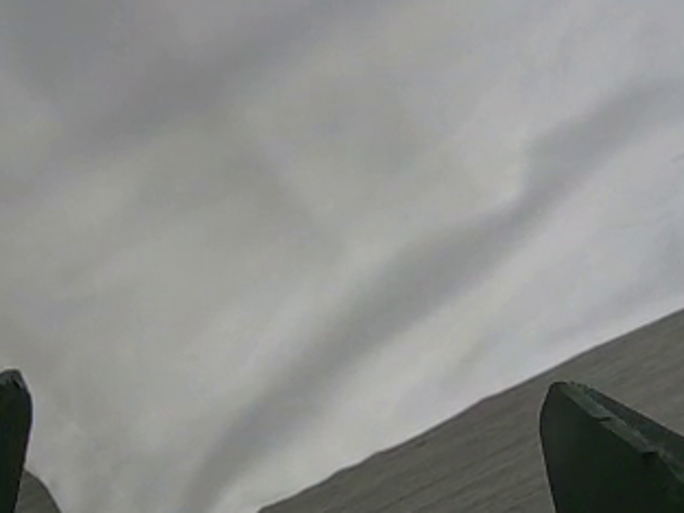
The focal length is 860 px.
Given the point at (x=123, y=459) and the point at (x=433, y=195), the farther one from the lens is the point at (x=123, y=459).
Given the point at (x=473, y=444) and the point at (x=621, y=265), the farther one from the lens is the point at (x=473, y=444).
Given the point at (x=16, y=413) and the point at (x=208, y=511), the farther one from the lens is the point at (x=208, y=511).
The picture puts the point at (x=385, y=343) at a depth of 0.227 m.
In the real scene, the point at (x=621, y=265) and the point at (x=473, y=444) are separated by 0.071 m, point to point.
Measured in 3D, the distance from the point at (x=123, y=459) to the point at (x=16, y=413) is 0.109 m.
